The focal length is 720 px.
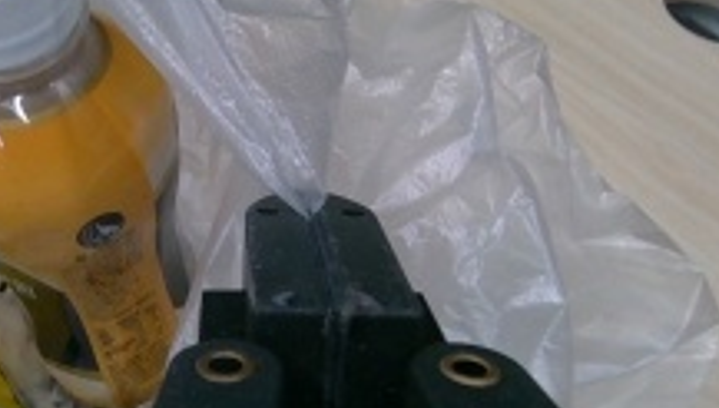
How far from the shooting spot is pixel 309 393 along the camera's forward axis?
7.7cm

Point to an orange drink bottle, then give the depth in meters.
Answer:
[41,197], 0.129 meters

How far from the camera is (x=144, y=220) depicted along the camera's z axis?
0.149m

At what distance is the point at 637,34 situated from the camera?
359 mm

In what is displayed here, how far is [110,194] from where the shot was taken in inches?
5.44

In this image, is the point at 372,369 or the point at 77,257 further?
the point at 77,257

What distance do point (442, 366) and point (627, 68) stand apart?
0.993 ft

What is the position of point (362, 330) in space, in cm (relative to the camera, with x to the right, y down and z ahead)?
(0.0, 1.3, 7.6)

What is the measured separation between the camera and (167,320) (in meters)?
0.192

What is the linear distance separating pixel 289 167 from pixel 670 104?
0.862 feet

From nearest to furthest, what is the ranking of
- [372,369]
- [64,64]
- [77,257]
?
[372,369] → [64,64] → [77,257]

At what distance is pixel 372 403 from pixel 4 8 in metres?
0.085

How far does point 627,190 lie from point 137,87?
0.231 m

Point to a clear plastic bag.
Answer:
(455, 210)

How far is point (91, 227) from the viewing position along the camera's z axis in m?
0.139

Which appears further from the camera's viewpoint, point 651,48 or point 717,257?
point 651,48

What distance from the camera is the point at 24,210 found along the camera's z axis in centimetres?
12.9

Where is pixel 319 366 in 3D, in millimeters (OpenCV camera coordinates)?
(-4, 17, 77)

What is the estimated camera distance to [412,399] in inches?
2.84
